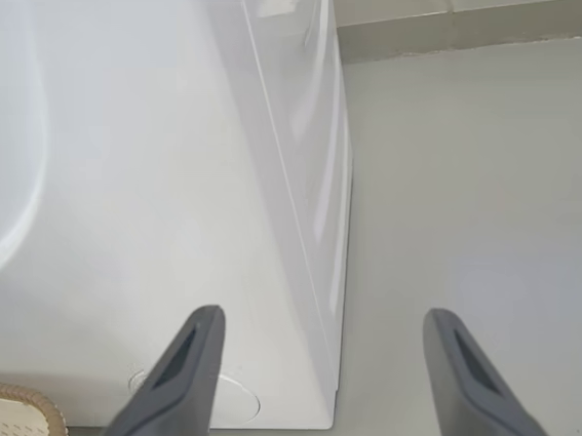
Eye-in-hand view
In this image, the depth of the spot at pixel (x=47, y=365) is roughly 15.2 inches.
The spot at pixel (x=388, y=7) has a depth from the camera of 35.6 inches.
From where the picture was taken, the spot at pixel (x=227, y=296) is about 12.0 inches away.
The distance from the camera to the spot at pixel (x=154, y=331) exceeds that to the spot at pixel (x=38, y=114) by 4.0 inches.
